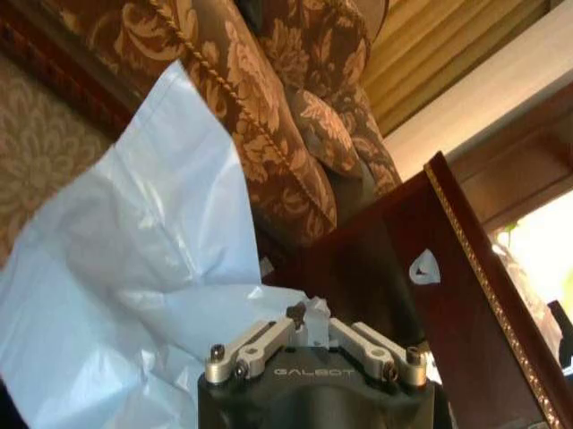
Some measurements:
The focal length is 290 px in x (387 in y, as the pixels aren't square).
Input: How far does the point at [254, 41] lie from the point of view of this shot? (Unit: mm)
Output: 1202mm
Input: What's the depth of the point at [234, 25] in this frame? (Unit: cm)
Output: 89.3cm
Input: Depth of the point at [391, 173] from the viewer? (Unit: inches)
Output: 56.9in
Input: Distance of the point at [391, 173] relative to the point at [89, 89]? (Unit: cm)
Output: 123.7cm
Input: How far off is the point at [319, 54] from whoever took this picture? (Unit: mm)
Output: 1486mm
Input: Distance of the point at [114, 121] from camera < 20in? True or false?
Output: false
